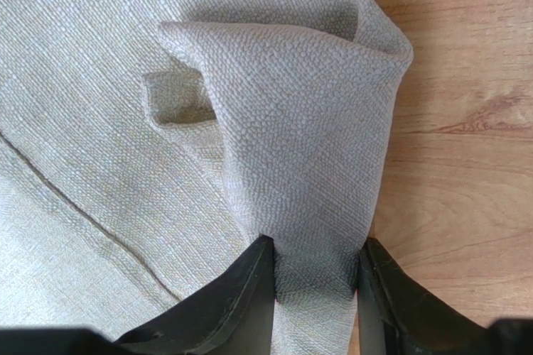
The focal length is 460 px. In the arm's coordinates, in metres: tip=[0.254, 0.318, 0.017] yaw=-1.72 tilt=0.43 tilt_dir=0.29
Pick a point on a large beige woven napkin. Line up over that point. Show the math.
Large beige woven napkin: pixel (128, 101)
Where the gripper would land: (312, 249)
Gap right in the picture ≈ -0.055 m
Gap up in the picture ≈ 0.047 m
Picture right, in the arm's axes = (cos(yaw), sin(yaw)) = (cos(-1.72), sin(-1.72)) = (-0.149, -0.989)
Picture up, in the arm's axes = (-sin(yaw), cos(yaw)) = (0.989, -0.149)
Move = gap right × picture right + gap up × picture up = -0.055 × (-0.149, -0.989) + 0.047 × (0.989, -0.149) = (0.055, 0.047) m
New position = tip + move = (0.254, 0.318) + (0.055, 0.047) = (0.309, 0.365) m
Length of the move = √(0.055² + 0.047²) = 0.072 m
Lined up before the move (within 0.02 m)? 0.072 ≥ 0.02, so no
